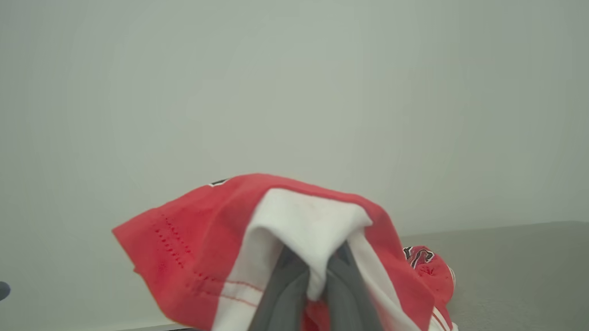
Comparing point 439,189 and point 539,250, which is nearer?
point 539,250

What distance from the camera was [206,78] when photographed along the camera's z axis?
2.346 feet

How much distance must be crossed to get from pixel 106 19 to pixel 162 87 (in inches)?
6.81

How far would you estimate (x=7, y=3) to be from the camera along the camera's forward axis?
0.622 meters

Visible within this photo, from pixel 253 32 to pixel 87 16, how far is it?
35.6 cm

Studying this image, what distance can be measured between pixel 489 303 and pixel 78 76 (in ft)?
3.095

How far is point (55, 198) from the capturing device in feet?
2.309

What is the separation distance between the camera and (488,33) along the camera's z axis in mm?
787

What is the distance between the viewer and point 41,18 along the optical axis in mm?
640

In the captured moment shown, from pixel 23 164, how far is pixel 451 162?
114.2 cm

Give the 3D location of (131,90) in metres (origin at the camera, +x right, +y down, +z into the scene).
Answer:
(-0.380, -0.173, 0.694)

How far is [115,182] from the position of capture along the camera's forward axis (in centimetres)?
72.3

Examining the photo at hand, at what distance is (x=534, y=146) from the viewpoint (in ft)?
2.960

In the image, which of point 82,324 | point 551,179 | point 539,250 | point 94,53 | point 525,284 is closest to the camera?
point 525,284

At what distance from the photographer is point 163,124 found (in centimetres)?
71.8

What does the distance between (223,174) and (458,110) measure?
0.695 meters

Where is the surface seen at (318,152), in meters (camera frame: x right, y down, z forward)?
(0.065, -0.035, 0.791)

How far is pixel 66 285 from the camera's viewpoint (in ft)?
2.448

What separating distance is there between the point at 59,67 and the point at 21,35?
3.74 inches

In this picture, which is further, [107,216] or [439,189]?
[439,189]

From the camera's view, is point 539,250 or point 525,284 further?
point 539,250

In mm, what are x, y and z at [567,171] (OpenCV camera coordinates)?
(1008, 15, 957)

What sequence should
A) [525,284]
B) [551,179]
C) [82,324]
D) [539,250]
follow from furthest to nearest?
[551,179], [82,324], [539,250], [525,284]
